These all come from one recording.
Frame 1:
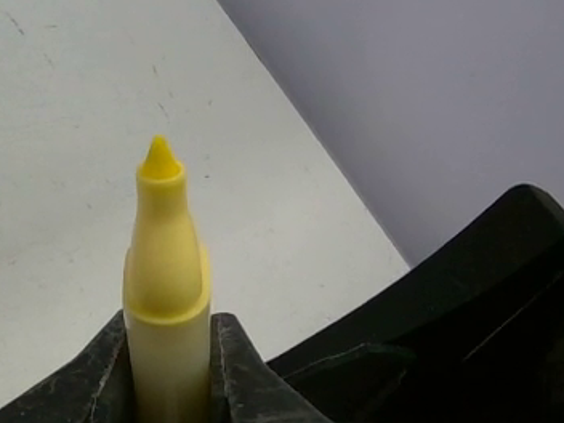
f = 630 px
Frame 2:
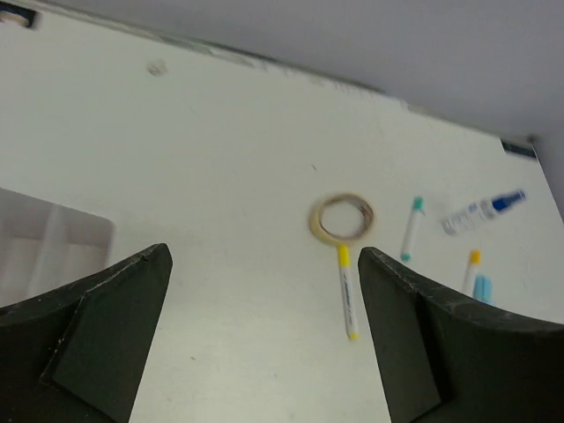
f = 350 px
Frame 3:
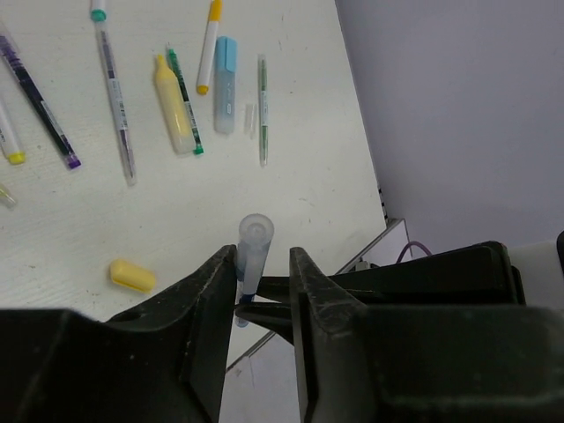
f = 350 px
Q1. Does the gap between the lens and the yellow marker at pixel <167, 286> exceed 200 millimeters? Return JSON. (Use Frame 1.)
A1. {"answer": false}

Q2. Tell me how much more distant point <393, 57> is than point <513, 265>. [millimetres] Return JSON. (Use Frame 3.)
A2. {"answer_mm": 476}

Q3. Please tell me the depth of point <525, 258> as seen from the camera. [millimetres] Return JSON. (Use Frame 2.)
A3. {"answer_mm": 626}

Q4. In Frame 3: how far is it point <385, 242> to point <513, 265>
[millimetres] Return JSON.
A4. {"answer_mm": 546}

